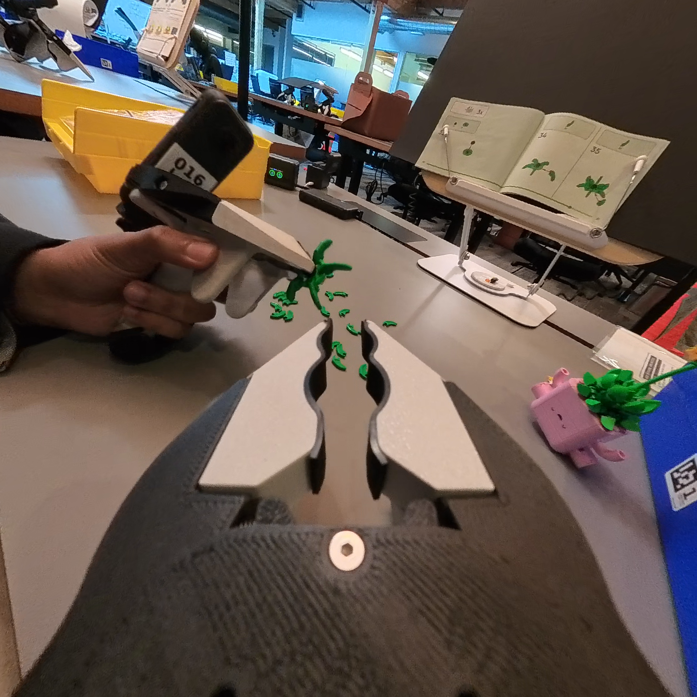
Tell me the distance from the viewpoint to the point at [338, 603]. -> 4.4 cm.
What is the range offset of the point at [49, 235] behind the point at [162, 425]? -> 13.1 cm.
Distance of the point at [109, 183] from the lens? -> 42.4 cm.
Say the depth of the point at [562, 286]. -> 230.0 cm.
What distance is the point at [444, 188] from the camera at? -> 44.4 cm.
